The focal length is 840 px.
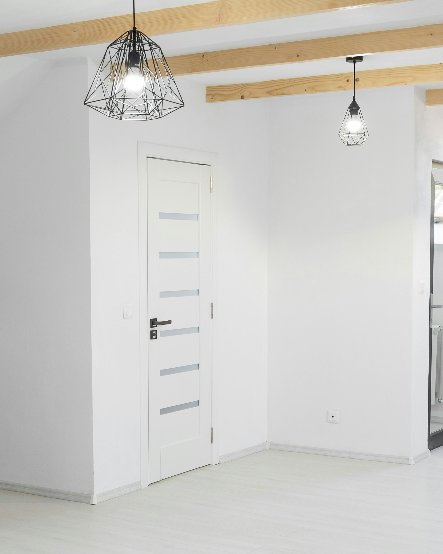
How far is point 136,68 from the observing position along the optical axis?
3462 millimetres

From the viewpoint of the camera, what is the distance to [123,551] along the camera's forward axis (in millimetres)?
4289

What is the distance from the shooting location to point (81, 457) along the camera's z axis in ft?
17.0

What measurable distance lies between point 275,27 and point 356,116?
3.65 ft

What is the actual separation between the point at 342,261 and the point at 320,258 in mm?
191

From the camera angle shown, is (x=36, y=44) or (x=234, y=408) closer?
(x=36, y=44)

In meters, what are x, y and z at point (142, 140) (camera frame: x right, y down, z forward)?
(-0.50, -0.87, 5.37)

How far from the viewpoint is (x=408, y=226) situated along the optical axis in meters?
5.87

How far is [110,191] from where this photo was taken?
17.0 ft

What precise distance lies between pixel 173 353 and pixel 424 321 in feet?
6.04

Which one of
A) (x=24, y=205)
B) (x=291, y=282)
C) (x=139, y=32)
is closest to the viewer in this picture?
(x=139, y=32)

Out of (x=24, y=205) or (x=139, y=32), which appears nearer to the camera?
(x=139, y=32)

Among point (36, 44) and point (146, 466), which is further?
point (146, 466)

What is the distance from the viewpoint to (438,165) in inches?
249

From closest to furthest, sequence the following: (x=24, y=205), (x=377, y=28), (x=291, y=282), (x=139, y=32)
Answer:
1. (x=139, y=32)
2. (x=377, y=28)
3. (x=24, y=205)
4. (x=291, y=282)

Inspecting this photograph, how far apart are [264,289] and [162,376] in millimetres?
1310

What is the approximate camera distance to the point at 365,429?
6099 millimetres

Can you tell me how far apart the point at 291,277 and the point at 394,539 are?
8.13ft

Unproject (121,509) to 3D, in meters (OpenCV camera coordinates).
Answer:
(-0.58, 1.35, 5.00)

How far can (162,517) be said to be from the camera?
484 centimetres

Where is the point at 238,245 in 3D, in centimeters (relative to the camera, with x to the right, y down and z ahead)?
(13, -23, 626)

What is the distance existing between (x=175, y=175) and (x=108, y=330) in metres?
1.18

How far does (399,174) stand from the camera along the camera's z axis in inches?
232
